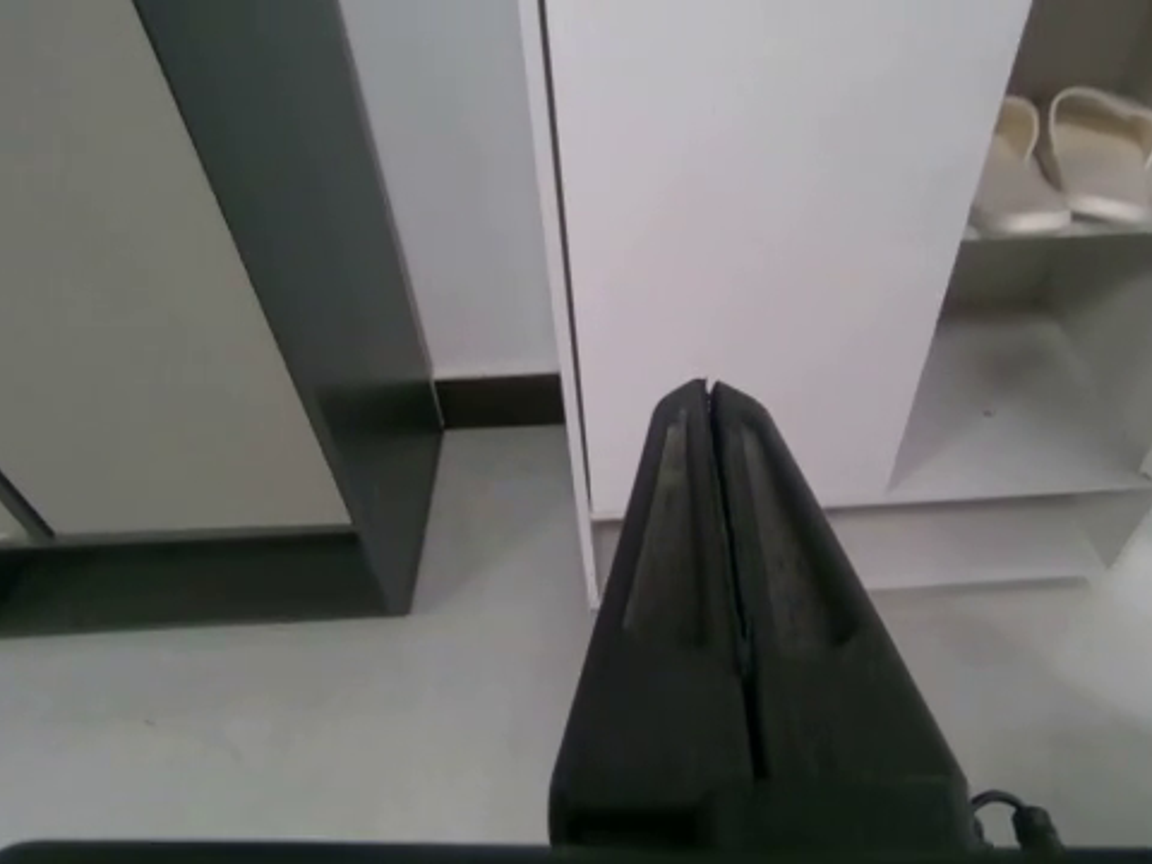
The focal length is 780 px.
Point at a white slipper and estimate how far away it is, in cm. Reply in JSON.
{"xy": [1098, 147], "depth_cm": 67.3}
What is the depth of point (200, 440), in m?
0.61
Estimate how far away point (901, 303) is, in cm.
56.4
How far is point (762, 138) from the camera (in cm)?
47.2
